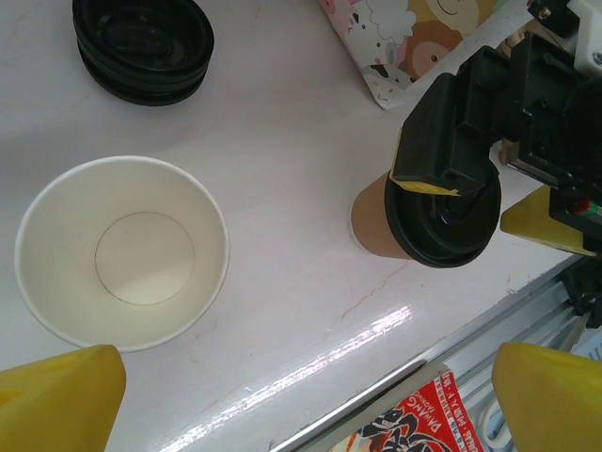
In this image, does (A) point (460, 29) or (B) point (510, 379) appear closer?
(B) point (510, 379)

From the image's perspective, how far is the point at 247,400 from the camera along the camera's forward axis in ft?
0.926

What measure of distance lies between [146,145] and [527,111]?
252mm

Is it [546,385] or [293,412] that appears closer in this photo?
[546,385]

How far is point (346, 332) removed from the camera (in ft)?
1.036

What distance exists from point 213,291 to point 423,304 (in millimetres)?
234

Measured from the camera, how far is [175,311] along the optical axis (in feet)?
0.670

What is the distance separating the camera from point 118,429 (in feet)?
0.828

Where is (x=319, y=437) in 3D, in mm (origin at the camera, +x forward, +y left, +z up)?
(289, -14, -167)

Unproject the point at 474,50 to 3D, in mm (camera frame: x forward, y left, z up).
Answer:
(263, -124, 126)

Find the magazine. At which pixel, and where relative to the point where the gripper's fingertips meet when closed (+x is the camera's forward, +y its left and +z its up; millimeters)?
[424,427], offset (213, -101, -134)

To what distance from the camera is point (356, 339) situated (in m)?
0.318

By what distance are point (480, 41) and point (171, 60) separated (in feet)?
0.729

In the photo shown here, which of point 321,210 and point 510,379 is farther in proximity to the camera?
point 321,210

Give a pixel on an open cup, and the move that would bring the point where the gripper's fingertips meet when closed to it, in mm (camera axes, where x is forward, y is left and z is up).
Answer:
(122,253), offset (150, 120, 16)

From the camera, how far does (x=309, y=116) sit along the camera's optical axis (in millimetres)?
333

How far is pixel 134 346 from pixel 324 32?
318 mm

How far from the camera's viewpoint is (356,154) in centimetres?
34.3

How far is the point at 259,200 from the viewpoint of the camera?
30.8cm
